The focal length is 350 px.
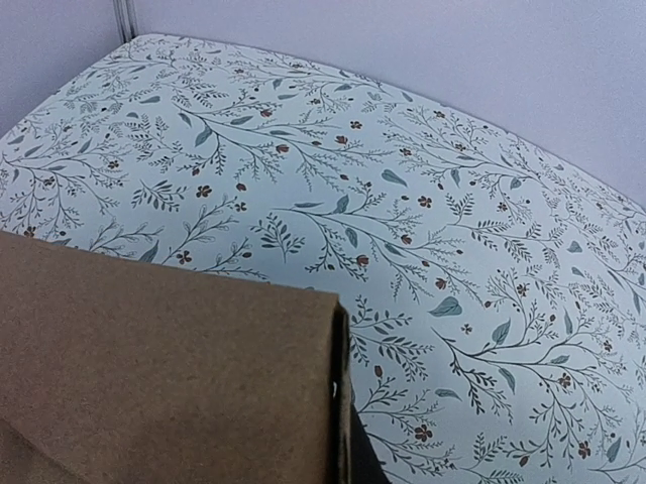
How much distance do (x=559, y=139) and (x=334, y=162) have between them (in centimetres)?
38.8

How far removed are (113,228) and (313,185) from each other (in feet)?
0.694

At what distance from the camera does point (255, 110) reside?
42.3 centimetres

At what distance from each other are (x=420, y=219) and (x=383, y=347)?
0.146 meters

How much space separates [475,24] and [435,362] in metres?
0.440

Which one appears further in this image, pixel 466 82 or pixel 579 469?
pixel 466 82

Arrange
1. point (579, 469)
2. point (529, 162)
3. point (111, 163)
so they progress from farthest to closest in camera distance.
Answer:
point (529, 162) > point (111, 163) > point (579, 469)

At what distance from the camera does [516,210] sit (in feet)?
1.252

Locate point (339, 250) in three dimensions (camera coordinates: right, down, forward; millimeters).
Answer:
(14, 10, 316)

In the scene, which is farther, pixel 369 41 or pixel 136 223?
pixel 369 41

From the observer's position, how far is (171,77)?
458 mm

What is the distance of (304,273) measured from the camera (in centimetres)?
29.8

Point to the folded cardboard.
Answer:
[152,374]

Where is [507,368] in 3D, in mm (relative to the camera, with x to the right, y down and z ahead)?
(165, 116, 266)

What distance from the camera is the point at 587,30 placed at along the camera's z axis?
1.031 ft

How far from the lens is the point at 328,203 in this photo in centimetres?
34.7

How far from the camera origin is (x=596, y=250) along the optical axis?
0.366m

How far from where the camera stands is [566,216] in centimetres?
39.3
